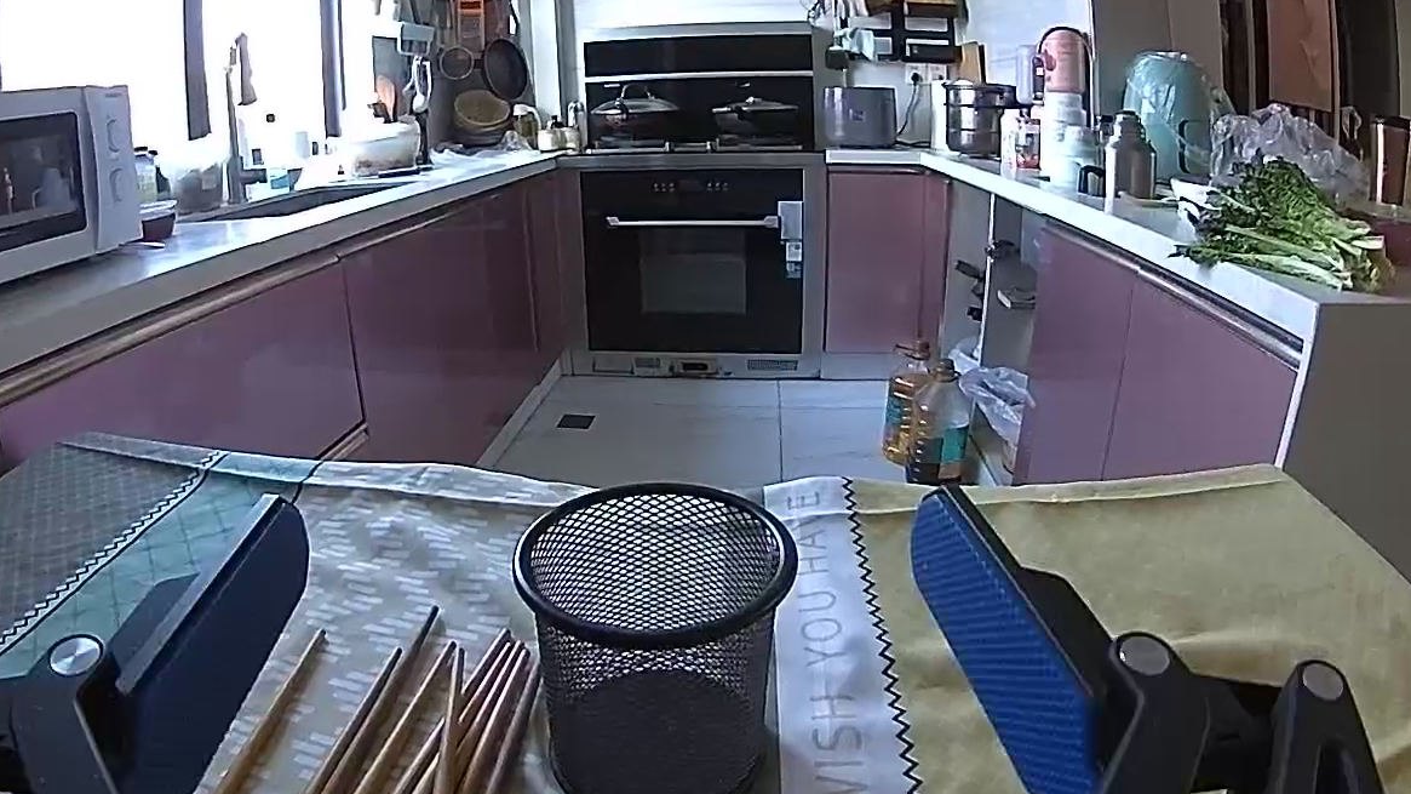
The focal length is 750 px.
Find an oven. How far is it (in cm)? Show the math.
Position in the image: (704, 246)
Endpoints: (583, 260), (821, 266)
Apparent span = √((821 - 583)² + (266 - 260)²) = 238 px
Actual span ≈ 80.4 cm
Distance = focal length · actual span / apparent span = 750 · 80.4 / 238 = 253.4 cm
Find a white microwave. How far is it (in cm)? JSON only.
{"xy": [38, 164], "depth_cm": 75.5}
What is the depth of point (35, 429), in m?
0.572
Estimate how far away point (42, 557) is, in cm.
34.3
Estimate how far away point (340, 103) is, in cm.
237.5
